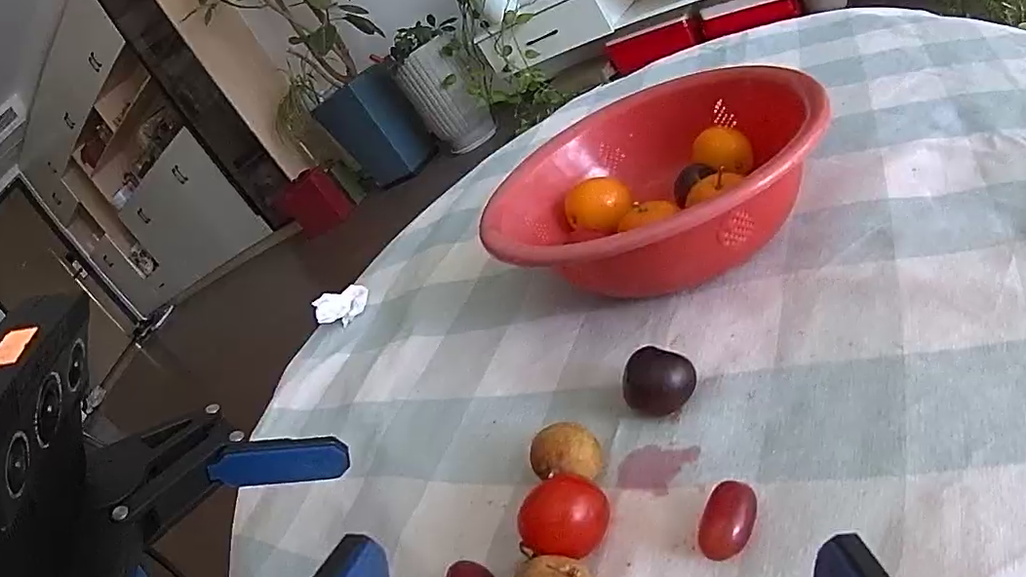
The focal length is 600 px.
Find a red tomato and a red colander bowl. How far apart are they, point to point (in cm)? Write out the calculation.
Red tomato: pixel (566, 513), depth: about 20.5 cm
Red colander bowl: pixel (642, 134), depth: about 37.2 cm
Offset across the image: about 21.2 cm
Depth offset = 37.2 - 20.5 = 16.7 cm
Straight-line distance = sqrt(offset across the image^2 + depth offset^2) = sqrt(21.2^2 + 16.7^2) = 27.0 cm
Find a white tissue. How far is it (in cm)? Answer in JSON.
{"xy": [338, 306], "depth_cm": 46.0}
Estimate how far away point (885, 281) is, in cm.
23.4
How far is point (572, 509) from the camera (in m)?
0.206
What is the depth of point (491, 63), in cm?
206.4
